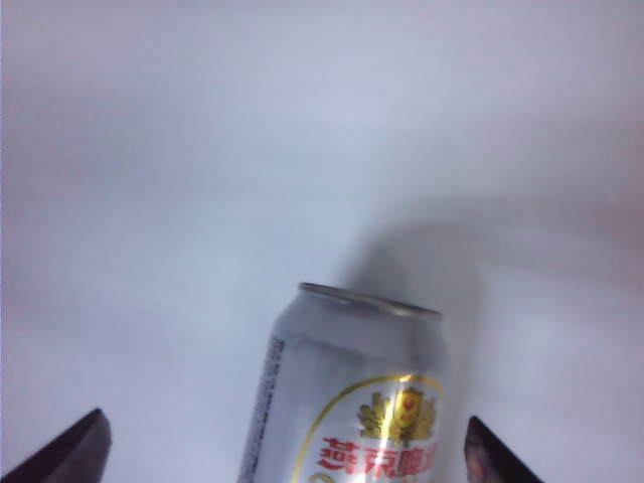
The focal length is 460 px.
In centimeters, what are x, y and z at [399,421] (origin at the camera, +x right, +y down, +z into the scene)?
(2.0, 5.1, 13.0)

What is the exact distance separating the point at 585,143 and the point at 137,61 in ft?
0.786

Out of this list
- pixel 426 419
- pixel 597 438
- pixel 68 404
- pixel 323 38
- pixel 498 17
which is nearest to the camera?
pixel 426 419

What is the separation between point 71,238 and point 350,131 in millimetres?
178

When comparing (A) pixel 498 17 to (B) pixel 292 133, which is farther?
(B) pixel 292 133

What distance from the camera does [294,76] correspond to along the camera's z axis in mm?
230

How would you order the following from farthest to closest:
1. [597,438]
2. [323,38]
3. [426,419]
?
[323,38]
[597,438]
[426,419]

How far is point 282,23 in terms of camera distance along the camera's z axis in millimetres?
236

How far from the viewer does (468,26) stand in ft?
0.661

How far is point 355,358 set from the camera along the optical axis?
0.132 meters

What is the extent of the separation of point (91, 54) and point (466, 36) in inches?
8.83

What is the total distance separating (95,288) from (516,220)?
224 millimetres

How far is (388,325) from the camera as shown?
0.135 m

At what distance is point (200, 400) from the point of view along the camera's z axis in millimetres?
227

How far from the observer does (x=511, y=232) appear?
0.185 metres

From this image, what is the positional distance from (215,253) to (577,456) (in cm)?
17.8

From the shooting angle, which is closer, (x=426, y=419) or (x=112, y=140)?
(x=426, y=419)

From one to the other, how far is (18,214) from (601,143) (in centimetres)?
32.2

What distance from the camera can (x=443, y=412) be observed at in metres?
0.187

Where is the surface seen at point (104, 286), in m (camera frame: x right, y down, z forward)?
(-0.126, 0.026, 0.258)

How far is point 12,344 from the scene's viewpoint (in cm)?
27.9

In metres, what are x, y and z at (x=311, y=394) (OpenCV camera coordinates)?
(-0.005, 0.045, 0.134)

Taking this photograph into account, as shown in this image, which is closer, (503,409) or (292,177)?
(503,409)
